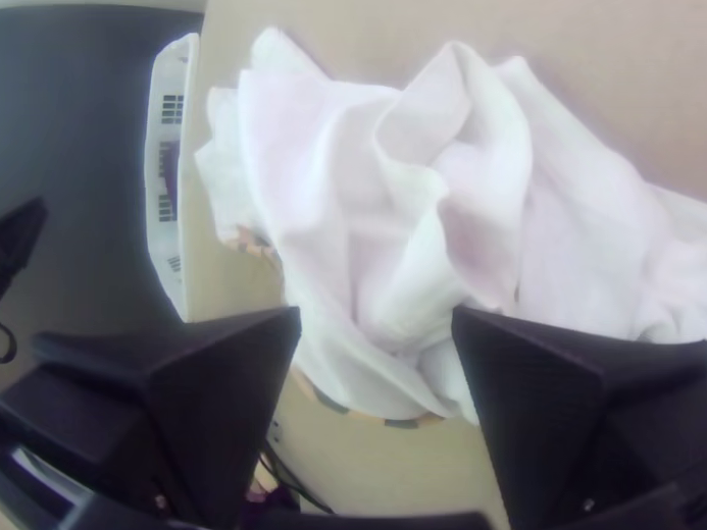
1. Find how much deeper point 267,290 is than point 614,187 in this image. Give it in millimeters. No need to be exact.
around 270 millimetres
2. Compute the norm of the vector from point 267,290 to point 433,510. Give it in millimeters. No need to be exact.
around 291 millimetres
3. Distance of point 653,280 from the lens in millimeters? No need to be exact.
around 109 millimetres
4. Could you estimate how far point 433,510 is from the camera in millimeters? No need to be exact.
around 273 millimetres
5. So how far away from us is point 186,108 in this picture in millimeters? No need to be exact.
around 486 millimetres
